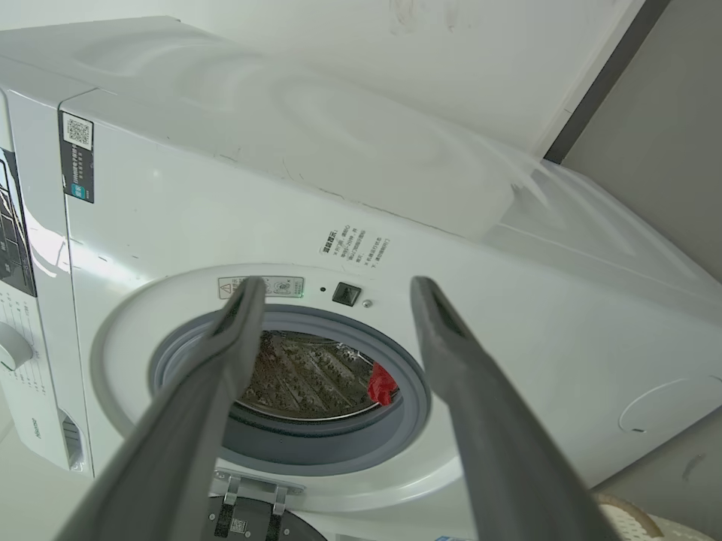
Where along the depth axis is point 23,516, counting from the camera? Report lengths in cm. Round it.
99 centimetres, roughly.

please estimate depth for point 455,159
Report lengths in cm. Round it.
50 centimetres, roughly.

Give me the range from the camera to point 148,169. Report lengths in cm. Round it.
Point 148,169 sits about 25 centimetres away.

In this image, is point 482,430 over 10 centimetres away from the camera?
No

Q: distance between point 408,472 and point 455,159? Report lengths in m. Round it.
Somewhere around 0.45 metres.

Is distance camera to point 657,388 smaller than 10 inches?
No

